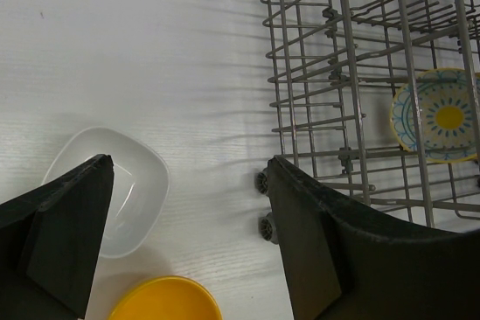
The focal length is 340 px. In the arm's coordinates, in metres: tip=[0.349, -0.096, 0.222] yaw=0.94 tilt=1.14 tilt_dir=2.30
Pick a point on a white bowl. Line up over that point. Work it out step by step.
White bowl: pixel (136, 189)
Where the gripper would land: (109, 180)
Error right in the image ≈ 0.026 m
Error up in the image ≈ -0.008 m
Image right, in the arm's axes = (cos(yaw), sin(yaw)) = (cos(0.94), sin(0.94)) = (0.590, 0.808)
Image up, in the arm's axes = (-sin(yaw), cos(yaw)) = (-0.808, 0.590)
Move = error right × image right + error up × image up = 0.026 × (0.590, 0.808) + (-0.008) × (-0.808, 0.590) = (0.022, 0.016) m
New position = tip + move = (0.349, -0.096) + (0.022, 0.016) = (0.371, -0.080) m
Length of the move = √(0.022² + 0.016²) = 0.027 m
Lined up before the move (within 0.02 m)? 0.027 ≥ 0.02, so no
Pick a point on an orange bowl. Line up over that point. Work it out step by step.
Orange bowl: pixel (163, 310)
Where the gripper would land: (109, 180)
Error right in the image ≈ 0.053 m
Error up in the image ≈ -0.121 m
Image right, in the arm's axes = (cos(yaw), sin(yaw)) = (cos(0.94), sin(0.94)) = (0.590, 0.808)
Image up, in the arm's axes = (-sin(yaw), cos(yaw)) = (-0.808, 0.590)
Move = error right × image right + error up × image up = 0.053 × (0.590, 0.808) + (-0.121) × (-0.808, 0.590) = (0.129, -0.029) m
New position = tip + move = (0.349, -0.096) + (0.129, -0.029) = (0.478, -0.125) m
Length of the move = √(0.129² + (-0.029)²) = 0.132 m
Lined up before the move (within 0.02 m)? 0.132 ≥ 0.02, so no
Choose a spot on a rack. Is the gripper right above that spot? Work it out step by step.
Rack: pixel (333, 40)
Where the gripper would land: (109, 180)
Error right in the image ≈ 0.279 m
Error up in the image ≈ 0.188 m
Image right, in the arm's axes = (cos(yaw), sin(yaw)) = (cos(0.94), sin(0.94)) = (0.590, 0.808)
Image up, in the arm's axes = (-sin(yaw), cos(yaw)) = (-0.808, 0.590)
Move = error right × image right + error up × image up = 0.279 × (0.590, 0.808) + 0.188 × (-0.808, 0.590) = (0.013, 0.336) m
New position = tip + move = (0.349, -0.096) + (0.013, 0.336) = (0.362, 0.240) m
Length of the move = √(0.013² + 0.336²) = 0.336 m
Lined up (within 0.02 m)? 0.336 ≥ 0.02, so no
